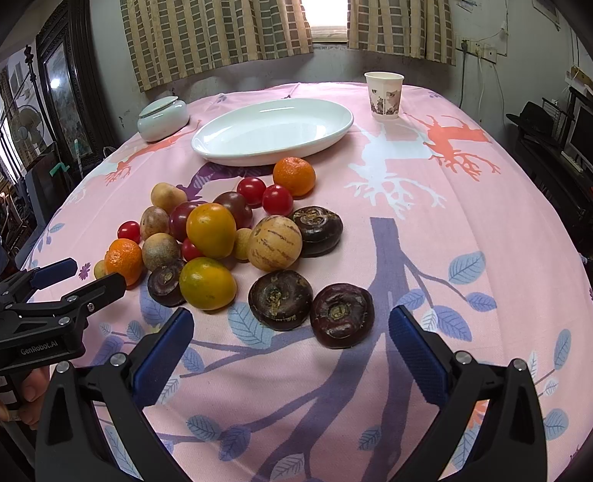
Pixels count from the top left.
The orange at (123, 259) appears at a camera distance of seventeen centimetres.
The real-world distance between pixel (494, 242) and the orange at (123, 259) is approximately thirty-four centimetres.
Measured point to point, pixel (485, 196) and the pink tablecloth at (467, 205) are four centimetres apart.
